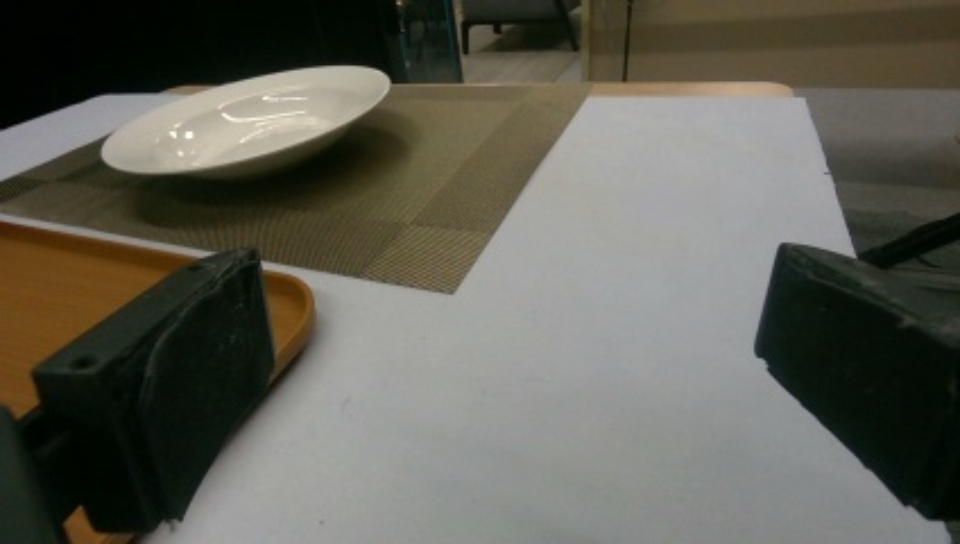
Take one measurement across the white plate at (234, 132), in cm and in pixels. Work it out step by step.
Physical size ≈ 19.3 cm
Opposite edges: (106, 163), (385, 93)
Size in the image = √((385 − 106)² + (163 − 93)²) = 288 px
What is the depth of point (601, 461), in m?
0.15
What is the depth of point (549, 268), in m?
0.23
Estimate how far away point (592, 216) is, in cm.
26.2
